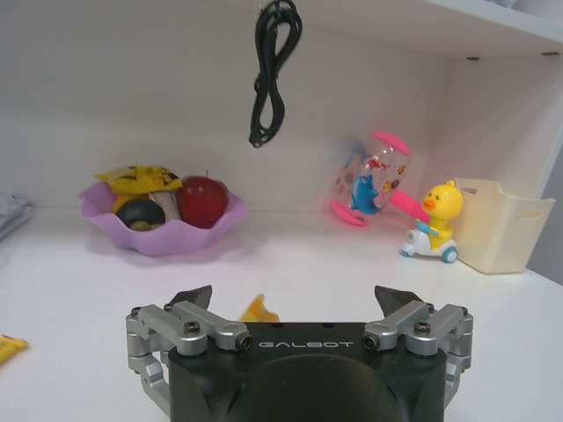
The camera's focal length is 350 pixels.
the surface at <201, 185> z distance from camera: 18.6in
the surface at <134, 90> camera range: 20.4in
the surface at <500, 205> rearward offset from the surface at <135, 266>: 3.5in
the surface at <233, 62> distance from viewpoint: 21.6in
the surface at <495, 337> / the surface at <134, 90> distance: 22.5in
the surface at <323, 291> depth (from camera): 15.8in
